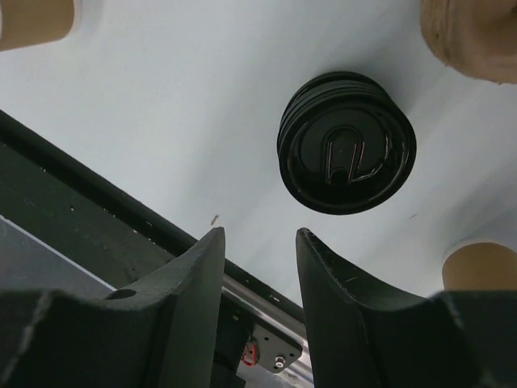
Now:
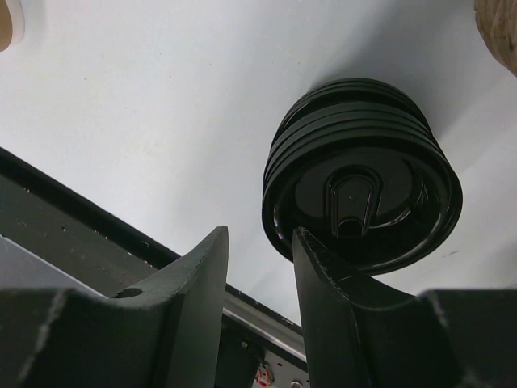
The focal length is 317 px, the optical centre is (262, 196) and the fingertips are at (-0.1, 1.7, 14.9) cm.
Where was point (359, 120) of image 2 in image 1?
[348, 87]
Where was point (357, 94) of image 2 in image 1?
[346, 76]
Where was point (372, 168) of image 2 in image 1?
[356, 127]
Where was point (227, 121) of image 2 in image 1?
[241, 105]
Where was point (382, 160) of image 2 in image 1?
[366, 119]
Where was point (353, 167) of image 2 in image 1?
[343, 126]
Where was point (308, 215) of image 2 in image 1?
[309, 169]
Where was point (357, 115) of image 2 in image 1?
[346, 85]
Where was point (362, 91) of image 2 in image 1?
[349, 76]
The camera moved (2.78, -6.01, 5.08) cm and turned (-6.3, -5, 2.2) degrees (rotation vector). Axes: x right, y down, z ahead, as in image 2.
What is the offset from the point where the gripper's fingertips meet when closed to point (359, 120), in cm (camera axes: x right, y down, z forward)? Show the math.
Match in image 1: (348, 87)
Lens distortion: small
Without the rotation = (348, 87) rotated by (6.3, 5, -2.2) degrees = (378, 38)
Parallax in y = 38 - 120 = -82 px
Pixels from centre = 38 - 196 = -158 px
Depth = (focal length * move down - pixels from centre * move ahead) / parallax = (317 * (-6.01) - (-158) * 5.08) / (-82) = (-1905.17 - (-802.64)) / (-82) = -1102.53 / (-82) = 13.4 cm
Right of the camera = (x - centre x) * depth / focal length = (359 - 262) * 13.4 / 317 = 4.1 cm
Down from the camera = (y - centre y) * depth / focal length = (120 - 196) * 13.4 / 317 = -3.2 cm
Offset = (right, down, depth) - fingertips = (4.1, -3.2, 13.4) - (-0.1, 1.7, 14.9) = (4.2, -4.9, -1.5) cm
Is that point where the fingertips would close? no
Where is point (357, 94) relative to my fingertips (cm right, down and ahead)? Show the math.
Match in image 1: (346, 76)
Lens distortion: small
Without the rotation = (346, 76) rotated by (6.3, 5, -2.2) degrees = (376, 26)
Parallax in y = 26 - 94 = -68 px
Pixels from centre = 26 - 196 = -170 px
Depth = (focal length * move down - pixels from centre * move ahead) / parallax = (317 * (-6.01) - (-170) * 5.08) / (-68) = (-1905.17 - (-863.6)) / (-68) = -1041.57 / (-68) = 15.3 cm
Right of the camera = (x - centre x) * depth / focal length = (357 - 262) * 15.3 / 317 = 4.6 cm
Down from the camera = (y - centre y) * depth / focal length = (94 - 196) * 15.3 / 317 = -4.9 cm
Offset = (right, down, depth) - fingertips = (4.6, -4.9, 15.3) - (-0.1, 1.7, 14.9) = (4.7, -6.6, 0.4) cm
Is that point where the fingertips would close? no
